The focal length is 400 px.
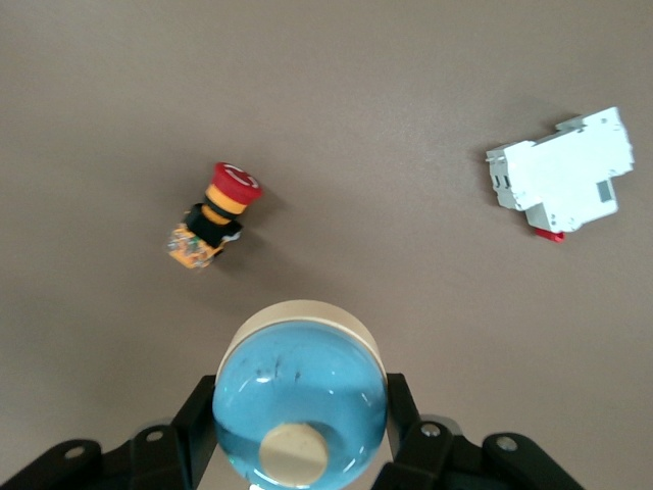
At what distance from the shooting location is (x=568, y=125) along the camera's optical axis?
0.270 meters

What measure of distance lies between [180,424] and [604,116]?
291mm

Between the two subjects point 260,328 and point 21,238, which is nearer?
point 260,328

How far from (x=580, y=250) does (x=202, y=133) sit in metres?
0.302

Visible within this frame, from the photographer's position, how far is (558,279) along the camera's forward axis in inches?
12.02

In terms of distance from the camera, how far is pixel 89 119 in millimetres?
299

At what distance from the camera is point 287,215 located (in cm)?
30.7

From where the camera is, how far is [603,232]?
11.69 inches

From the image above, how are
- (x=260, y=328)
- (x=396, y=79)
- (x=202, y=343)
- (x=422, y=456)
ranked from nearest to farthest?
(x=422, y=456) → (x=260, y=328) → (x=396, y=79) → (x=202, y=343)

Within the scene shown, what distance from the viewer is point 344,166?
0.975ft

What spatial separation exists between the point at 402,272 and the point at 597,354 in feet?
0.567

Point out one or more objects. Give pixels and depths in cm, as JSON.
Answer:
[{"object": "blue domed bell", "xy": [299, 396], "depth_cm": 11.7}]

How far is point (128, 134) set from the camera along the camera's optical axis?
11.81 inches

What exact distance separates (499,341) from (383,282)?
4.20 inches

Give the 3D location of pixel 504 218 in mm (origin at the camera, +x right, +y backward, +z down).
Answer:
(133, -299, -21)

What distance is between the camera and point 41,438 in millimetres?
356

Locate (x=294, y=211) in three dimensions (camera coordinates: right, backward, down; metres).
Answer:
(-0.027, -0.306, -0.027)

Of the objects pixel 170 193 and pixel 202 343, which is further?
pixel 202 343
